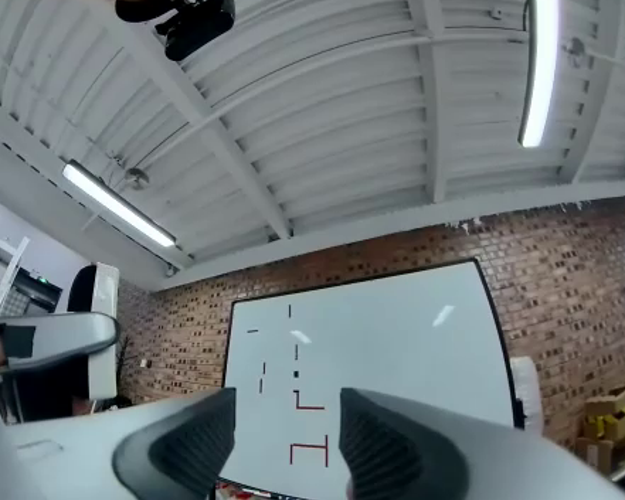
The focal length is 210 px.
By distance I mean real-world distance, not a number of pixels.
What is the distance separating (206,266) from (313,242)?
1.469 metres

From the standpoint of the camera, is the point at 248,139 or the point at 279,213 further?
the point at 279,213

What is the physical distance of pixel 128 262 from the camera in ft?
7.386

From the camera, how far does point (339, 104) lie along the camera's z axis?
4.791 feet

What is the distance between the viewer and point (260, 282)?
6.851 feet

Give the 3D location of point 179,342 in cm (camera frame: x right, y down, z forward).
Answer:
(-149.1, 101.1, 197.0)

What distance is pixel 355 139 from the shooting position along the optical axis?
1.686 meters

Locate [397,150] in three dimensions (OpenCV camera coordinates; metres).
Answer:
(0.735, -0.859, 1.769)

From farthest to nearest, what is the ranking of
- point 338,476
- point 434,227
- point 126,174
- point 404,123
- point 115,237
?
point 115,237, point 434,227, point 404,123, point 126,174, point 338,476

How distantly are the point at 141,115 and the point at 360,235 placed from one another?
2.142 meters

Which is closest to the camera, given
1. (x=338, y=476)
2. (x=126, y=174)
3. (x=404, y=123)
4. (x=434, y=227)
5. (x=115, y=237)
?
(x=338, y=476)

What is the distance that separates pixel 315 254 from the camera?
2066 mm

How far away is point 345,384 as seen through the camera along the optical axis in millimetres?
698

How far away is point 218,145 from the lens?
1428 mm

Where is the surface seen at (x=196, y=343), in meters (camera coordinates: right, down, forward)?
(-1.211, 0.963, 1.890)

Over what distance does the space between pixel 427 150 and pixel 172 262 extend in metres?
3.272

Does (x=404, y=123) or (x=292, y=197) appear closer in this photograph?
(x=404, y=123)

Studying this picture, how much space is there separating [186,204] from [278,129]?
1.265m

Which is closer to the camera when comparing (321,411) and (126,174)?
(321,411)

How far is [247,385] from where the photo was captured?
31.34 inches

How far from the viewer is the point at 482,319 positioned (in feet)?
2.207

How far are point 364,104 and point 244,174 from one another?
1065 mm

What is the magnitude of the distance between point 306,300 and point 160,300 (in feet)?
8.728
